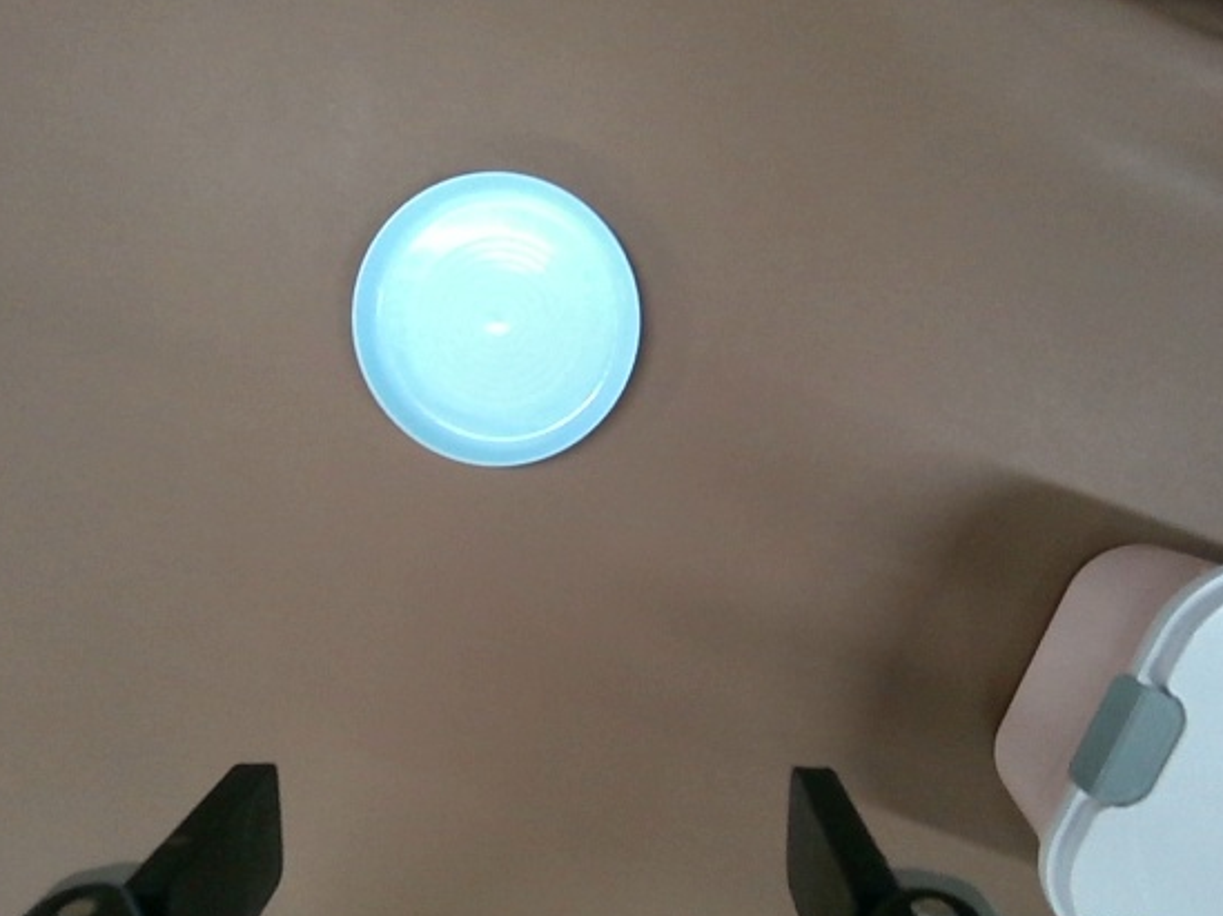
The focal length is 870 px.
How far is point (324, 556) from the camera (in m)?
0.603
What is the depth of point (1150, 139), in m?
0.531
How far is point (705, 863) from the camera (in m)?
0.631
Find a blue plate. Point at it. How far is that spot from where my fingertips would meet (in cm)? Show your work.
Where the fingertips would meet: at (534, 815), depth ≈ 16.4 cm
Blue plate: at (495, 290), depth ≈ 55.9 cm
Forward = object depth - fingertip depth = 55.9 - 16.4 = 39.5 cm
Right of the fingertips ≈ -5.0 cm
Down from the fingertips ≈ -19.0 cm
Straight-line distance = √(forward² + right² + down²) = √(39.5² + (-5.0)² + (-19.0)²) = 44.1 cm
